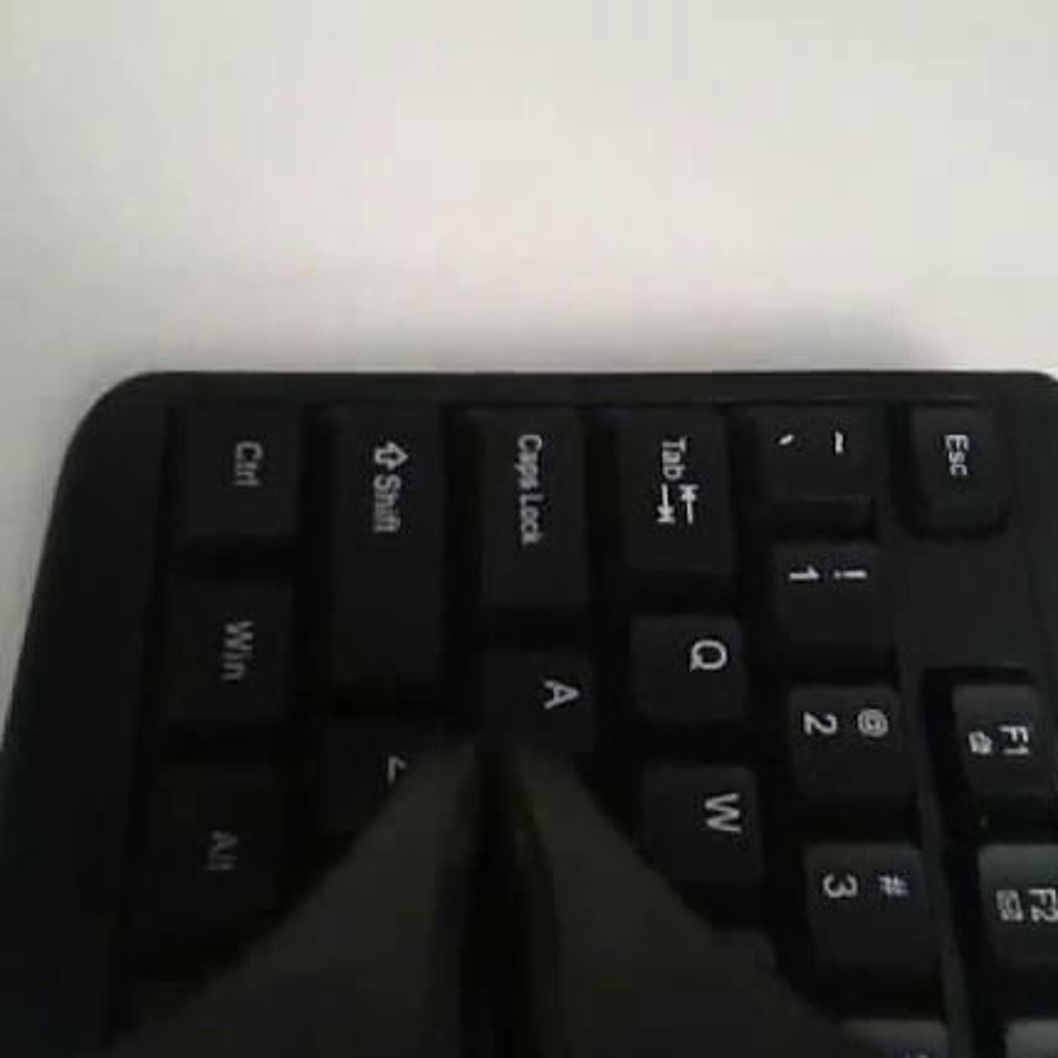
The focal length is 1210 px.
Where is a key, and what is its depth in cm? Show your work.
Location: (389, 537)
Edges: (332, 552), (443, 552)
Size in the image = 443 - 332 = 111 px
Physical size ≈ 1.4 cm
Distance = focal length × physical size / size in the image = 1210 × 1.4 / 111 = 15.3 cm
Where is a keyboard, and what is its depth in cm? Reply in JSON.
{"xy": [802, 606], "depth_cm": 15.5}
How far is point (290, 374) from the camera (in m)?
0.17
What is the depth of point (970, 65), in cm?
21.1
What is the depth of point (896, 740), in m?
0.15
